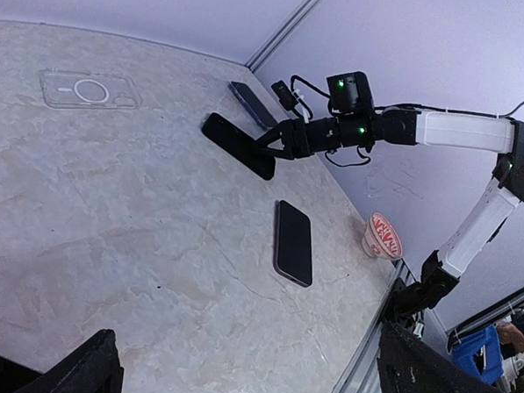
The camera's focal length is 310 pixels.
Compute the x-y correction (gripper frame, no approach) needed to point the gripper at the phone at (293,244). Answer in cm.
7.5 cm right; 18.9 cm down
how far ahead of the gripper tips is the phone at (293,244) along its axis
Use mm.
Roughly 327 mm
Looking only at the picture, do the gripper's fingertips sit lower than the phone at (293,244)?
Yes
